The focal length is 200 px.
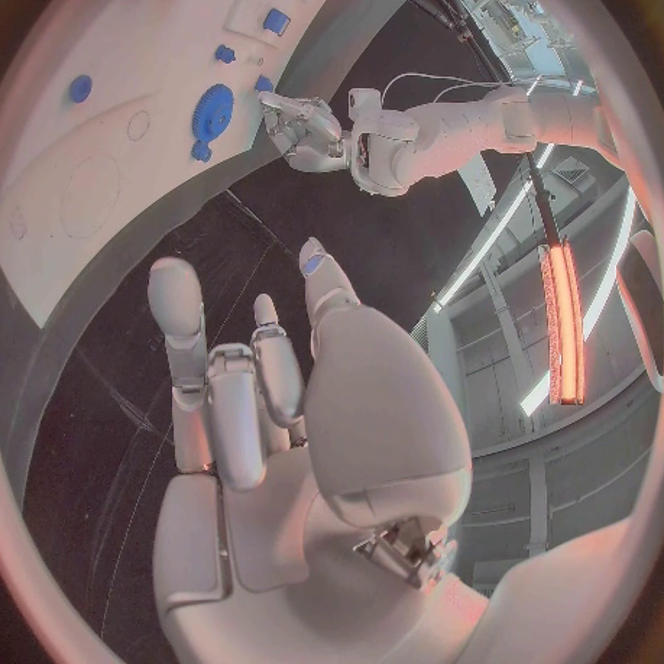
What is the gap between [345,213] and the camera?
935 millimetres

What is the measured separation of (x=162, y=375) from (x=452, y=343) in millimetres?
3134

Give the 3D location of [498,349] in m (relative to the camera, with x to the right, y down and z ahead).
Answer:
(2.430, 0.208, 2.248)

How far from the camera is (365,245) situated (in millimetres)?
1011

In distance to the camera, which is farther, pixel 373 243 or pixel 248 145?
pixel 373 243

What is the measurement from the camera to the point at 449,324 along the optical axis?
2724 mm

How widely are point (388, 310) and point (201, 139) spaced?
112.5 cm

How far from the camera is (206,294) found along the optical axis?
2.170ft

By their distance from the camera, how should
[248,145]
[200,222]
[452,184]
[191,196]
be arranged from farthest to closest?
[452,184] > [200,222] > [248,145] > [191,196]

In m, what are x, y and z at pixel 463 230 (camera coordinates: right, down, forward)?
(0.815, -0.494, 0.983)

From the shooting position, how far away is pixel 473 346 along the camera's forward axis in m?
2.627

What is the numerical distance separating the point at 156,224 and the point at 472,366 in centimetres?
345.0

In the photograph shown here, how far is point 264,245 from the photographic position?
2.923ft

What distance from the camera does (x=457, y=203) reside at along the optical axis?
3.008 ft

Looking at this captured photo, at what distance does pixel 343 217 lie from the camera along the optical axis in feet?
3.096

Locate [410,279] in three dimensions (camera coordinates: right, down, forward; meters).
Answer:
(0.471, -0.250, 1.107)

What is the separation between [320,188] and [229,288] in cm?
58.6

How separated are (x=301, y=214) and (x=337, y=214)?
186 millimetres

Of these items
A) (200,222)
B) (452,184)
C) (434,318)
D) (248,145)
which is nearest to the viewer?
(248,145)

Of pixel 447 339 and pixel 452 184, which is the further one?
pixel 447 339

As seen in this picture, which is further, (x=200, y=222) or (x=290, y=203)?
(x=290, y=203)

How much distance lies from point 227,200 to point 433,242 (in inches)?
44.32

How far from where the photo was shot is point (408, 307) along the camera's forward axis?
3.890 feet
